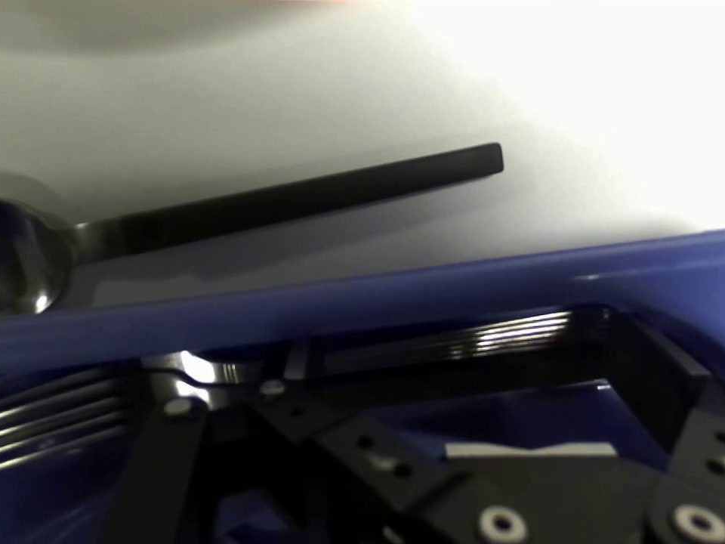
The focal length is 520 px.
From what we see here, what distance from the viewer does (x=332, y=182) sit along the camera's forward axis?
0.507 feet

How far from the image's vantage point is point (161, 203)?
6.33 inches

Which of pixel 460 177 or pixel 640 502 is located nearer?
pixel 640 502

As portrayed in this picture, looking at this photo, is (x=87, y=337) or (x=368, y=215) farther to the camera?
(x=368, y=215)

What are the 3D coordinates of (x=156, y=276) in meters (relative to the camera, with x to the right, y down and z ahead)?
(-0.066, 0.002, 0.167)

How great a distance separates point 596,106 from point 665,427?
0.092m

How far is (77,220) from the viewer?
0.530ft

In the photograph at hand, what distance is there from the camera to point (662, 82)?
0.506 feet

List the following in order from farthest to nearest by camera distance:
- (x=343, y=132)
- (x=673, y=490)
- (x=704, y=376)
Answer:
(x=343, y=132), (x=704, y=376), (x=673, y=490)

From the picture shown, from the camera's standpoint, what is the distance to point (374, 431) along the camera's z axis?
3.67 inches

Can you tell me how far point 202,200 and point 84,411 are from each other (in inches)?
2.93

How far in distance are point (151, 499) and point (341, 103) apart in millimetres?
116

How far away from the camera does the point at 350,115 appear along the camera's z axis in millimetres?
155

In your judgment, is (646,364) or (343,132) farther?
(343,132)

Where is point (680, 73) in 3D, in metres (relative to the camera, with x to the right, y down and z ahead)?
(0.094, -0.059, 0.154)

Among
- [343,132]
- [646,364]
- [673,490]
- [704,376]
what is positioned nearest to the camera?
[673,490]

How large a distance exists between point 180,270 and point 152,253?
10 mm

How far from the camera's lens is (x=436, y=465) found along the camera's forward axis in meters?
0.084

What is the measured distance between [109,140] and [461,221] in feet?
0.363

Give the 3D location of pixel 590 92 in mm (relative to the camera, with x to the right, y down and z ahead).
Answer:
(68, -54, 154)

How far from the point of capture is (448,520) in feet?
0.232

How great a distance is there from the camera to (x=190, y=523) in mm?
84
